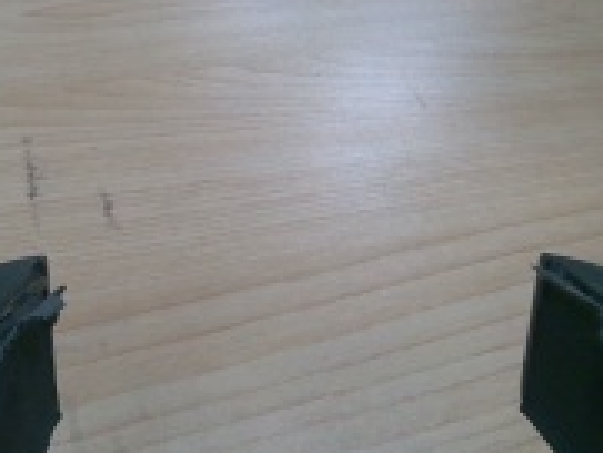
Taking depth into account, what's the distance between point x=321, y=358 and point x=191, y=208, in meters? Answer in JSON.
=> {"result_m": 0.063}
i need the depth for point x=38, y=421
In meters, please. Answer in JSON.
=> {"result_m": 0.089}
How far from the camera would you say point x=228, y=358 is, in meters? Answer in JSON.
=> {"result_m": 0.178}
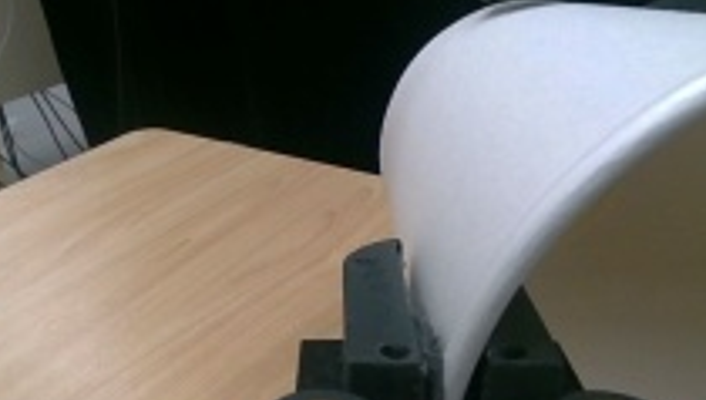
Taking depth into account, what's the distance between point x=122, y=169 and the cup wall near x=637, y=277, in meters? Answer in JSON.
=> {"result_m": 0.462}
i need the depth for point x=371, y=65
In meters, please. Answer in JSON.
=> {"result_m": 1.268}
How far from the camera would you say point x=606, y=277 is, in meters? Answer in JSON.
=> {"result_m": 0.177}
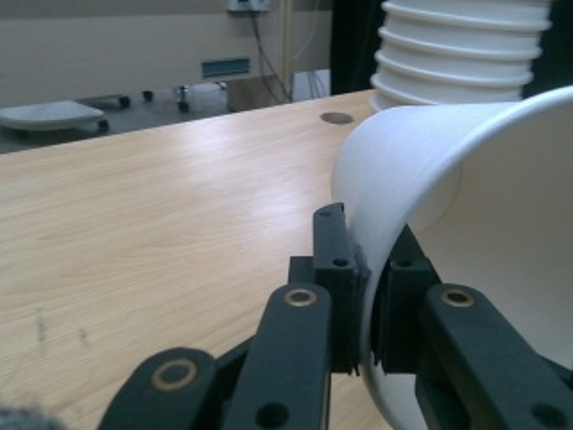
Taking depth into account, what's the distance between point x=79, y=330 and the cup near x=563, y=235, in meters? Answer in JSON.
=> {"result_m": 0.265}
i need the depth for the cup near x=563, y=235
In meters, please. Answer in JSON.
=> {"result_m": 0.142}
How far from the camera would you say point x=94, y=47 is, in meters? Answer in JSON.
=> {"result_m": 1.345}
